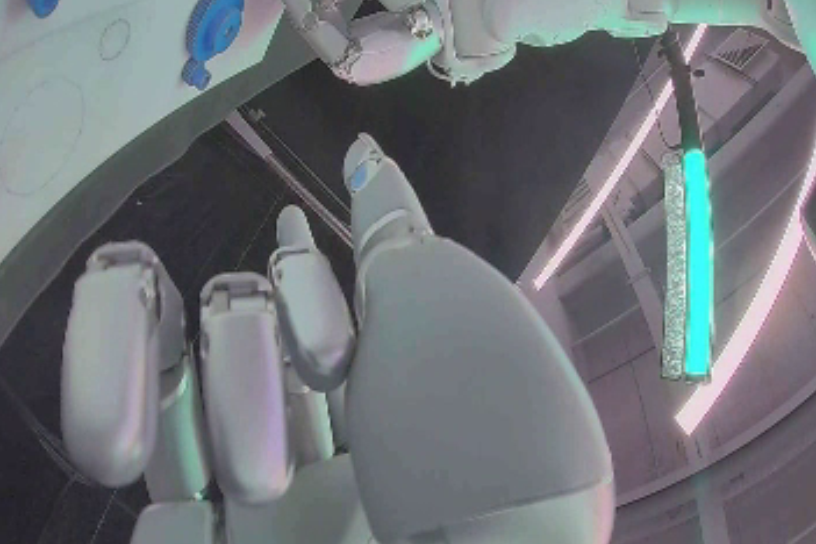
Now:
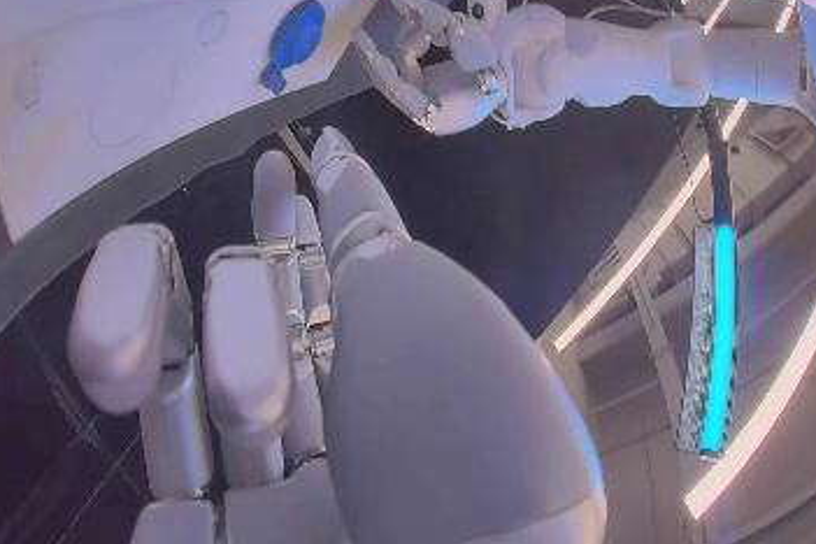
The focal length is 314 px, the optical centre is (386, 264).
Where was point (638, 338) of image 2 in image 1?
[614, 266]
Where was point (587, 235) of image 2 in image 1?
[553, 174]
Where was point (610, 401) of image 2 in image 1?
[593, 330]
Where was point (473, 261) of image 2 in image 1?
[440, 217]
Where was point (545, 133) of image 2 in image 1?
[498, 82]
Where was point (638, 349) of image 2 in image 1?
[615, 277]
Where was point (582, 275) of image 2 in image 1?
[552, 214]
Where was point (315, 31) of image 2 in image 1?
[234, 13]
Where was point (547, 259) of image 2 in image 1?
[516, 203]
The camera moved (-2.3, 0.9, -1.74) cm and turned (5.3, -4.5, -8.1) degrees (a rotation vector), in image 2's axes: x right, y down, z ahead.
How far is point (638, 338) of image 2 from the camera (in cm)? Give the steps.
In image 1: (614, 266)
Lens distortion: too large to triangulate
Depth by eye ≈ 227.4 cm
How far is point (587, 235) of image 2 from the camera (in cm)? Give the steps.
In image 1: (553, 174)
Lens distortion: too large to triangulate
Depth by eye ≈ 103.1 cm
